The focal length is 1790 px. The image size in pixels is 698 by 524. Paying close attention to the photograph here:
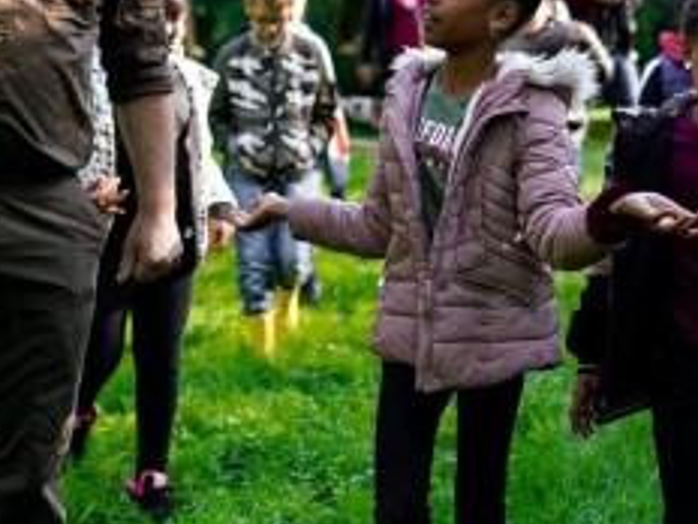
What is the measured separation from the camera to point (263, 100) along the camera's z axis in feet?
27.6

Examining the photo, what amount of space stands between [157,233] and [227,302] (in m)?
5.46

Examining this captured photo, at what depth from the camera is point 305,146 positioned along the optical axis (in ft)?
27.7

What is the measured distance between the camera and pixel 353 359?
8.58 m

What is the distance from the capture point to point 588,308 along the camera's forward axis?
13.9ft

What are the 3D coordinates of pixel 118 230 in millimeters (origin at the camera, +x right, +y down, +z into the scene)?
(-837, -114, 6462)

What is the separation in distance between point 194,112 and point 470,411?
8.45ft

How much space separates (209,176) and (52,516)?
90.6 inches

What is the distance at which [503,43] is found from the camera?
4.34 metres

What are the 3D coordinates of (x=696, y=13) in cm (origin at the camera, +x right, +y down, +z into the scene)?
(75, -54, 398)

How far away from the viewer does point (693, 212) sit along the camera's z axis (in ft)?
12.6

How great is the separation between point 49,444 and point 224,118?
428 cm

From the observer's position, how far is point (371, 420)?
24.4 feet

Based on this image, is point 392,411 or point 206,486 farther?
point 206,486

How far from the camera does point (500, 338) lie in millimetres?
4145

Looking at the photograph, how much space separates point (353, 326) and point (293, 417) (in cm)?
194

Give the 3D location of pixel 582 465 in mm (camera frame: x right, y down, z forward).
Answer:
(831, 729, 6614)

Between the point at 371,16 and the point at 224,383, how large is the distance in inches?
163

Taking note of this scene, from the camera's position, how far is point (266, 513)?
625 centimetres
